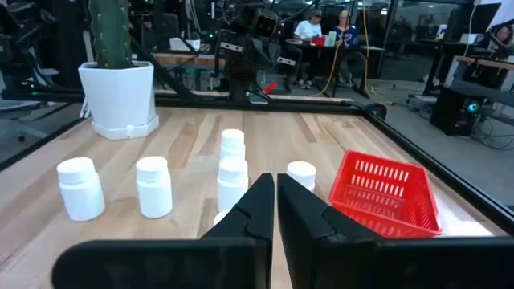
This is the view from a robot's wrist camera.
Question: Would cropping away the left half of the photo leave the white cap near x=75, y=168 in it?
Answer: no

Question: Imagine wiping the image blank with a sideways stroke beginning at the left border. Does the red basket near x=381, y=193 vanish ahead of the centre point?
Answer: no

